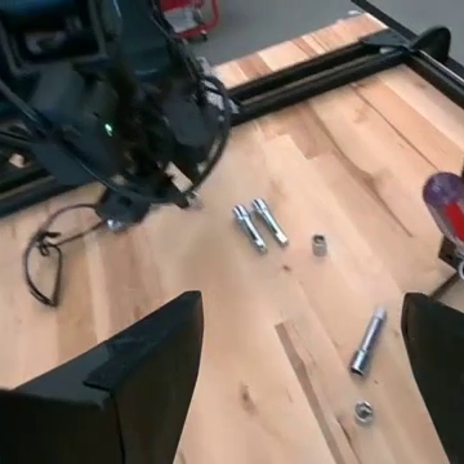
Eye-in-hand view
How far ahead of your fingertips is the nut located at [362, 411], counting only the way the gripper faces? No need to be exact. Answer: approximately 183 mm
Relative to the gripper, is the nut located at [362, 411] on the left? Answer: no
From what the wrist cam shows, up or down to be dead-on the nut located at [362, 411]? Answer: down
